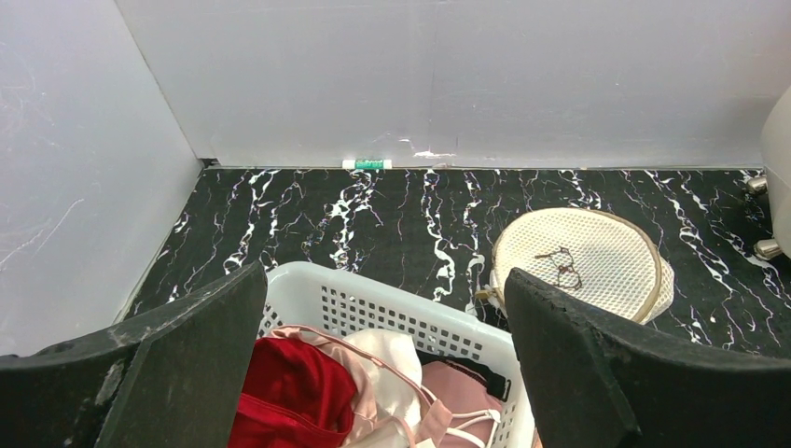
What lateral offset separates the white basket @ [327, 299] from the gripper's fingertips, in centimetres? 5.8 centimetres left.
gap between jaw tips and the red garment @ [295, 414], in centimetres? Roughly 23.5 centimetres.
Moving forward 6 centimetres along where it's aimed, does the hand stay short of the white basket? True or false? True.
